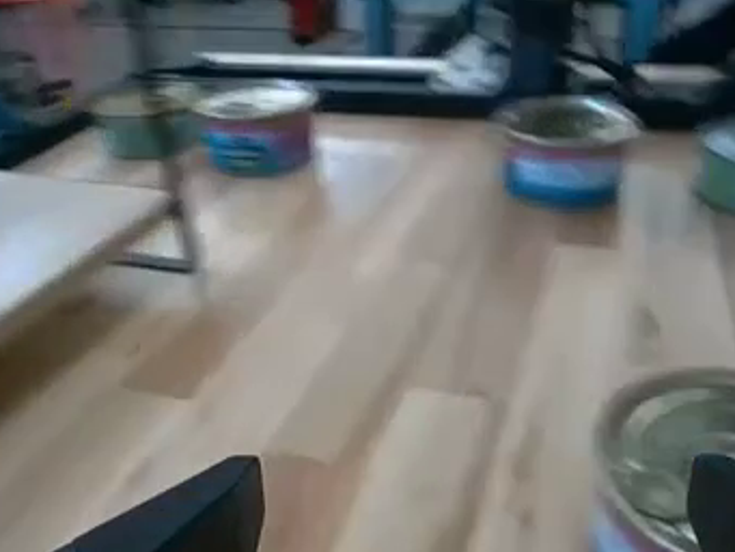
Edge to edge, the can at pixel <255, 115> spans 2.9 inches.
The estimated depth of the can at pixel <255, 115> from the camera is 18.6 inches.
